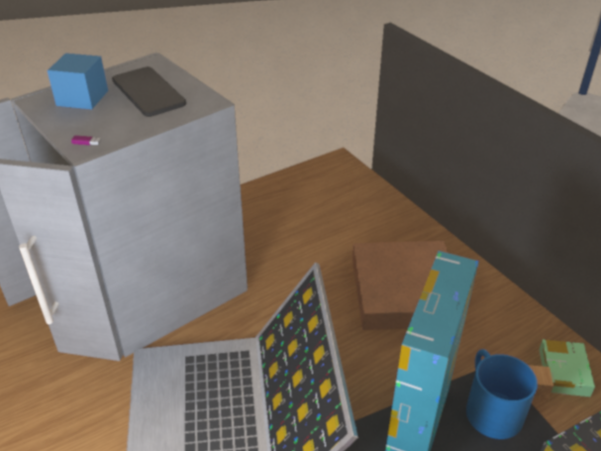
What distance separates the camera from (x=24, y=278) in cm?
123.3

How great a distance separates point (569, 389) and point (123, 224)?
0.760 meters

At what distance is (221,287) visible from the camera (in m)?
1.230

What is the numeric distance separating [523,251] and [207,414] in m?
0.748

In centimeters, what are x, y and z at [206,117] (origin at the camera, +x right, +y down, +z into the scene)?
(-14.2, -16.3, 100.4)

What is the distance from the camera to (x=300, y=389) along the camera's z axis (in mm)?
984

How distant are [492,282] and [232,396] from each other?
55.8 cm

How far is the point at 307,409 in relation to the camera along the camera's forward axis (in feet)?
3.109

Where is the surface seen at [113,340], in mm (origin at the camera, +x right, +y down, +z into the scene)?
(-315, 193, 1113)

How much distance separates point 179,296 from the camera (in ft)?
3.834

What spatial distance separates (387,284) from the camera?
4.046 feet

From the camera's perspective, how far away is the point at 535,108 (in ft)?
4.086

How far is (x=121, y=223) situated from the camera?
3.284ft

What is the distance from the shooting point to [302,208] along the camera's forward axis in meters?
1.480

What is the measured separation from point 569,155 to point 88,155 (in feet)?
2.734

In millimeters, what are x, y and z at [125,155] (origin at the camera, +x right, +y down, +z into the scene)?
(-249, -100, 943)
